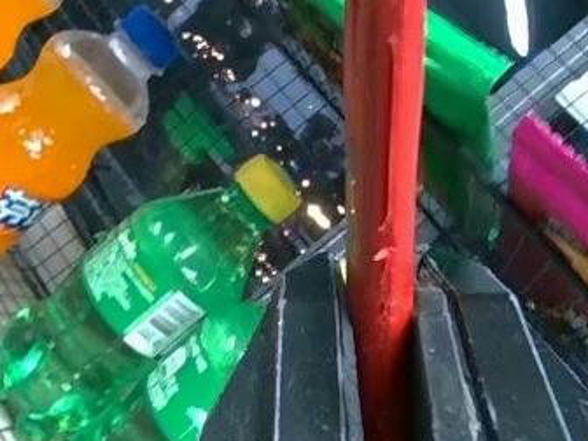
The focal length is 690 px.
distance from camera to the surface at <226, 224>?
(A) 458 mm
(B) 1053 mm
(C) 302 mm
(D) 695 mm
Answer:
C
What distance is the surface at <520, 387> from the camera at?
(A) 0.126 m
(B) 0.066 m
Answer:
B
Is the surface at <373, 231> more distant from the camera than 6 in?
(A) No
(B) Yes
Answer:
A
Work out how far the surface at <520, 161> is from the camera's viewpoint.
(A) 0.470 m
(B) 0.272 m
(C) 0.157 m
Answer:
C
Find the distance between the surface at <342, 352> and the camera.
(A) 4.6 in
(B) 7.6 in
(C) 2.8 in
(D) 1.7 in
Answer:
C
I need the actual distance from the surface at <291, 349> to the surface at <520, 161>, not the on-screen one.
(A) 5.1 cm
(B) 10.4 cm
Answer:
B
